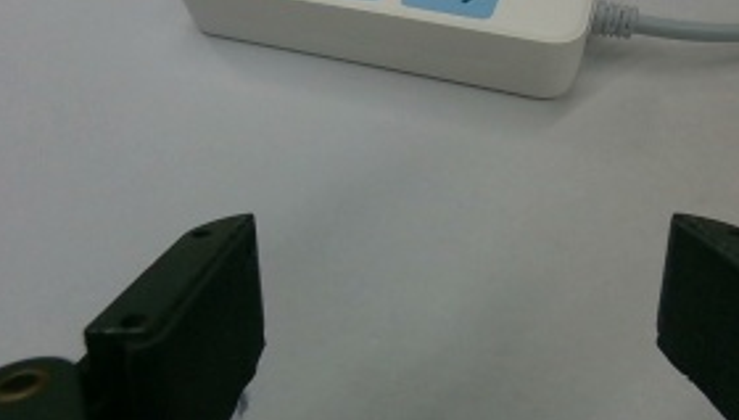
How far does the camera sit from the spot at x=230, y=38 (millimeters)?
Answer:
251 millimeters
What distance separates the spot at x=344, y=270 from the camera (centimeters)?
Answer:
18.6 centimeters
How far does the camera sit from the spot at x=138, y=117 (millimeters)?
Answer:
233 millimeters
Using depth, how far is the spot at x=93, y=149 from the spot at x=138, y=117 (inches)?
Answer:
0.8 inches
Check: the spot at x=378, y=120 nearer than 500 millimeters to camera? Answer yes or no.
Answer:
yes
